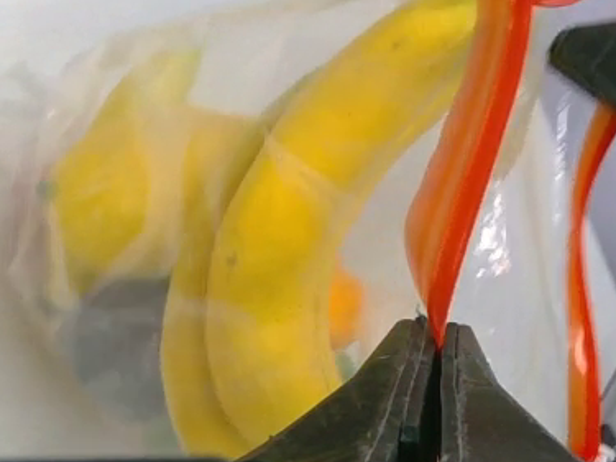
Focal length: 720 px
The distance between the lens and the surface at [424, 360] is 114mm.
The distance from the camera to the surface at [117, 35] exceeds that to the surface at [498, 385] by 298mm.
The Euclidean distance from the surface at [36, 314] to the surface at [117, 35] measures 154mm.
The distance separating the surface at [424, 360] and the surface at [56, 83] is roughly 300mm.
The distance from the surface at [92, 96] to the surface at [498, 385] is 310mm.
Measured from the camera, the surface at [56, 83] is 367mm away.
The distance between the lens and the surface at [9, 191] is 338mm.
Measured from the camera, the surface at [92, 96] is 369mm away.
